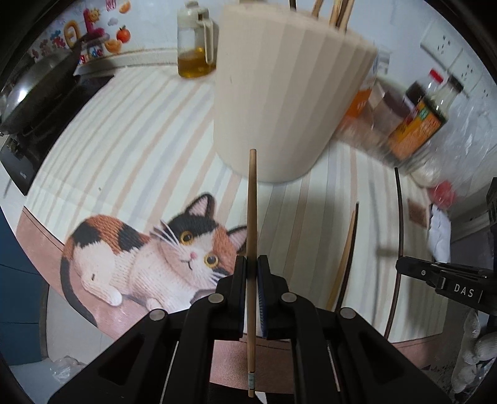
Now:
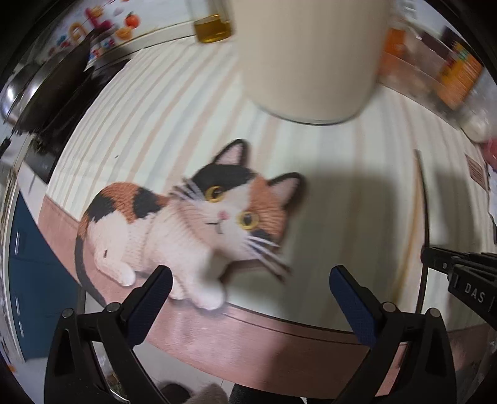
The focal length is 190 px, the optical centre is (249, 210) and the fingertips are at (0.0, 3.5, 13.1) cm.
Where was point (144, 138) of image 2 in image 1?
[125, 176]
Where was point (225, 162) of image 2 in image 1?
[195, 213]
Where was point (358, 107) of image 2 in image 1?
[307, 168]
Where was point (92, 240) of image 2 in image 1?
[78, 263]
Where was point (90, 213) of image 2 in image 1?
[75, 239]
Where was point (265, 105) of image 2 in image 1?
[231, 165]
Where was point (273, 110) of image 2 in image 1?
[236, 169]
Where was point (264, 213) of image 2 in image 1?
[223, 256]
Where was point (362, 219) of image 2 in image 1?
[297, 259]
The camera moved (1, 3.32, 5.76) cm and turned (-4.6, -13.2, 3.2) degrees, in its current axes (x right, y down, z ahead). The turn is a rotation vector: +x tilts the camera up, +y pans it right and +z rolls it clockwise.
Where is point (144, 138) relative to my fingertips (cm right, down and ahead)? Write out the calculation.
In image 1: (125, 176)
Lens distortion: too large to triangulate
Estimated depth ≈ 20.9 cm
Right of the camera ≈ -13.8 cm
Down from the camera ≈ -9.5 cm
From the fingertips = (right, down, depth) - fingertips = (-13.8, -9.5, 20.9) - (0.0, 3.5, 13.1) = (-13.8, -13.0, 7.8) cm
Would closing now pinch that exact spot? no
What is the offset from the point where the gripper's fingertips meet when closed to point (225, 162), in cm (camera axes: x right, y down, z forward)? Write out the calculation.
In image 1: (195, 213)
Lens distortion: small
With the camera's turn undone = (195, 213) rotated by (4.6, 13.2, -3.2) degrees = (240, 200)
Disparity in y = 200 - 162 = 38 px
Pixels from centre = 200 - 210 = -10 px
Depth = (focal length · move down - pixels from centre · move ahead) / disparity = (190 · 3.32 - (-10) · 5.76) / 38 = (630.8 - (-57.6)) / 38 = 688.4 / 38 = 18.1 cm
Right of the camera = (x - centre x) · depth / focal length = (225 - 249) · 18.1 / 190 = -2.3 cm
Down from the camera = (y - centre y) · depth / focal length = (162 - 210) · 18.1 / 190 = -4.6 cm
From the fingertips = (right, down, depth) - fingertips = (-2.3, -4.6, 18.1) - (0.0, 3.5, 13.1) = (-2.3, -8.1, 5.0) cm
Would closing now pinch that exact spot? no
